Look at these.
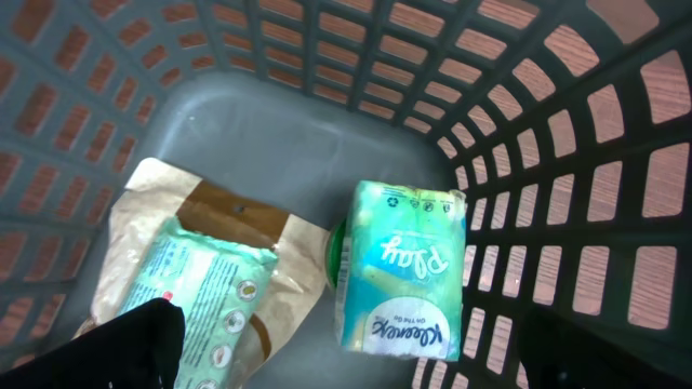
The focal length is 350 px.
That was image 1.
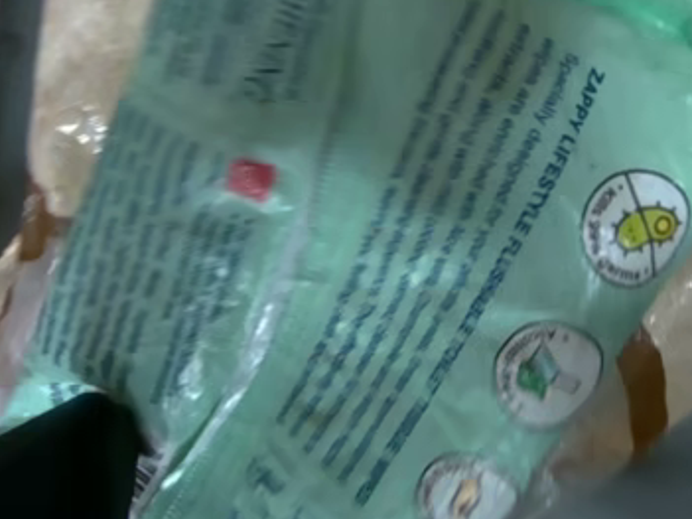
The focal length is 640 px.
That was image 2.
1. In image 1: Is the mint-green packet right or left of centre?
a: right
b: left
b: left
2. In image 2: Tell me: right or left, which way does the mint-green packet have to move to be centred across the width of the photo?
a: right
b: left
b: left
